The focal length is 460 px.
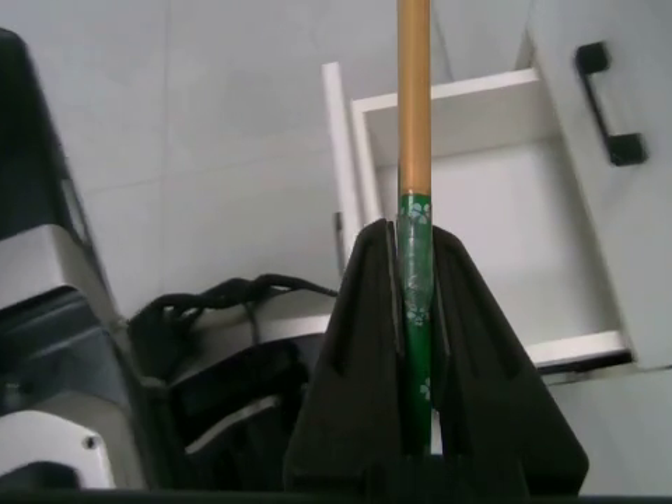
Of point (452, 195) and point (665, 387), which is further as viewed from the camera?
point (452, 195)

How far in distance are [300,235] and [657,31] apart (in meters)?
0.855

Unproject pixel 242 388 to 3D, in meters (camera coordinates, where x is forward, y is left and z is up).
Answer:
(0.794, 0.157, -0.232)

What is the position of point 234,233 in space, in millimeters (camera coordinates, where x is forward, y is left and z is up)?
(1107, 238, 45)

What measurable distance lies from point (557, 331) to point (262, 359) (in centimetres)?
47.8

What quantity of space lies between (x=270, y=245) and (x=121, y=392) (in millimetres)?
735

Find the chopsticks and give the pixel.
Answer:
(412, 97)

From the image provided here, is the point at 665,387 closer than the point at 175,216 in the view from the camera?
Yes

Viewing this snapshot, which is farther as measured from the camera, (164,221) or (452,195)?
(164,221)

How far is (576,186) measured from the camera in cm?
58.3

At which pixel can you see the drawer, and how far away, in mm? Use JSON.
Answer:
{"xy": [489, 210], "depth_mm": 601}

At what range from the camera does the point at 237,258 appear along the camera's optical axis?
108.3cm

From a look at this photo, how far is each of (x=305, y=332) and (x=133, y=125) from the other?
0.863 m

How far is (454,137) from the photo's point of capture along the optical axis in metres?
0.589

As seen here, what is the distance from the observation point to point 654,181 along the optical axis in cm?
28.3

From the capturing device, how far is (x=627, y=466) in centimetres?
40.2

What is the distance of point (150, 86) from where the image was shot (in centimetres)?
131.5

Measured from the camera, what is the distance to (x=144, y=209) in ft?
3.931

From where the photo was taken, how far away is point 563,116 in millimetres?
408
